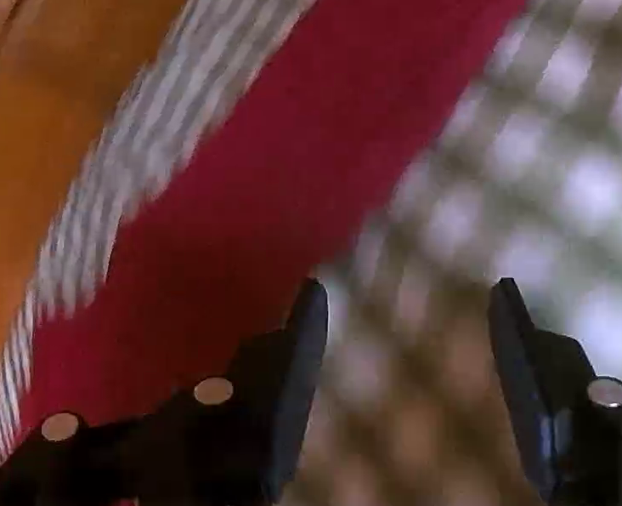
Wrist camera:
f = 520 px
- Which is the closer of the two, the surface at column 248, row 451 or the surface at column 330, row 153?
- the surface at column 248, row 451
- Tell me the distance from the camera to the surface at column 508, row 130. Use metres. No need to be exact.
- around 0.14 metres
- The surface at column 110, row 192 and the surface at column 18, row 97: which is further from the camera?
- the surface at column 18, row 97
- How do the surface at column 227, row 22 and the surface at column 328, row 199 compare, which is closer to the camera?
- the surface at column 328, row 199
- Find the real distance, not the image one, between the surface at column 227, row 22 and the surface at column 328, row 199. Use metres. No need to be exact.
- around 0.20 metres
